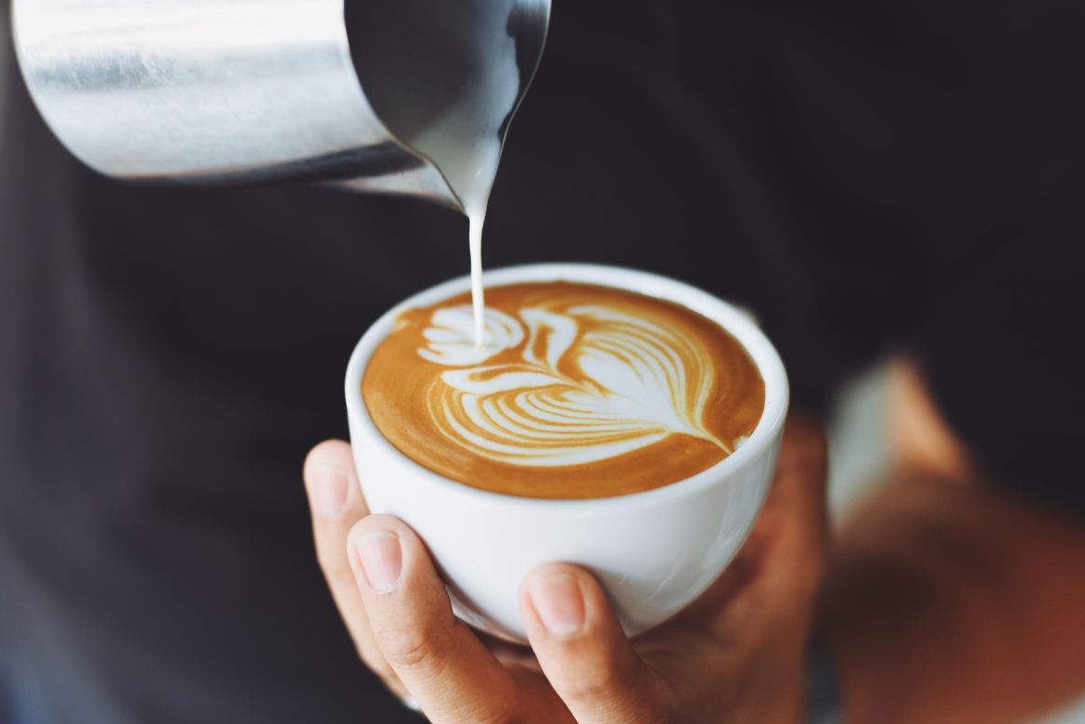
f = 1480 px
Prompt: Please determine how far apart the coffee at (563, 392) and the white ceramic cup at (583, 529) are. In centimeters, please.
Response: 5.6 cm.

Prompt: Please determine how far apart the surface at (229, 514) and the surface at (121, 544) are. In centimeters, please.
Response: 3.8 cm.

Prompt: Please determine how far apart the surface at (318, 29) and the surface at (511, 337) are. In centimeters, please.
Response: 11.5 cm.

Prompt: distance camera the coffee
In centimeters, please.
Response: 36.5 cm.

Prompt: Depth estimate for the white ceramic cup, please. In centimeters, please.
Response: 31.8 cm.

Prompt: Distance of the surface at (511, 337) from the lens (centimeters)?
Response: 38.6 cm.

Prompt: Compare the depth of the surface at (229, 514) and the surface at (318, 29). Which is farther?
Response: The surface at (229, 514).

